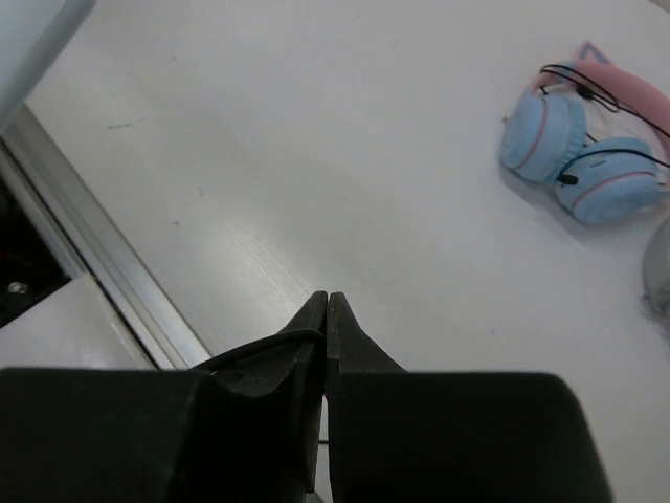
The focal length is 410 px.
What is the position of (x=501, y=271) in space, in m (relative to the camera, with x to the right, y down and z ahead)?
(0.146, 0.022, 0.380)

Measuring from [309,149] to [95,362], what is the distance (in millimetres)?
276

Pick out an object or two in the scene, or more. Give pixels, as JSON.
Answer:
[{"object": "cable", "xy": [263, 344]}]

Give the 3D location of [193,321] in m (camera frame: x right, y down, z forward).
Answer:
(-0.132, 0.063, 0.358)

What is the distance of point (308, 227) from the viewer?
39.4cm

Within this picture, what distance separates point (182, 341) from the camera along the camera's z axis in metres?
0.351

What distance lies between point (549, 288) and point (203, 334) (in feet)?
1.022

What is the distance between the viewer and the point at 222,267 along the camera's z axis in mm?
377

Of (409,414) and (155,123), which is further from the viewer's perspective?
(155,123)

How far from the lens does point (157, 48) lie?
1.586ft

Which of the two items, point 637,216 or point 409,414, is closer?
point 409,414

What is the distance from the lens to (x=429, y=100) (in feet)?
1.508

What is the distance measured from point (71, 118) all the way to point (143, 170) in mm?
112

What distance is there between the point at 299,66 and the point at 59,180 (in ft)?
0.934

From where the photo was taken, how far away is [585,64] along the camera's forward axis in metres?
0.447

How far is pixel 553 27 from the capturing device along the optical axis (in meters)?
0.511

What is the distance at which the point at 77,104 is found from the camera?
44.9 centimetres

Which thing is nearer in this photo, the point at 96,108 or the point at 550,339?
the point at 550,339
